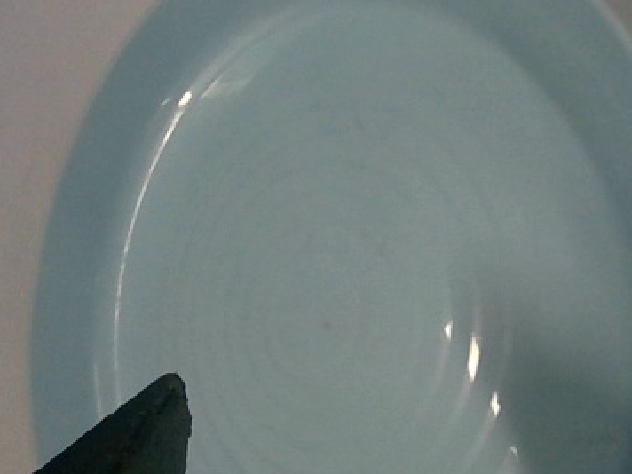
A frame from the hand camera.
d(the blue tray at (371, 279), the surface at (34, 73)) (centimeters)	18.3
d(the surface at (556, 462), the surface at (197, 299)) (centimeters)	10.8
d(the surface at (221, 57), the surface at (350, 87)) (centimeters)	4.9
